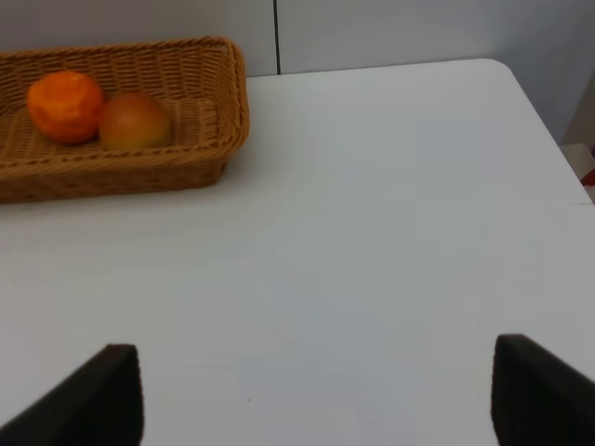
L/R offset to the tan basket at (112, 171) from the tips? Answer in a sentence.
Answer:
In the left-right direction, the tan basket at (112, 171) is displaced from the claw by 16.4 centimetres to the left.
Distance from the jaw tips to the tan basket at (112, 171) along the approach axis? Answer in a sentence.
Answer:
Along the tool axis, the tan basket at (112, 171) sits beyond the tool tip by 37.1 centimetres.
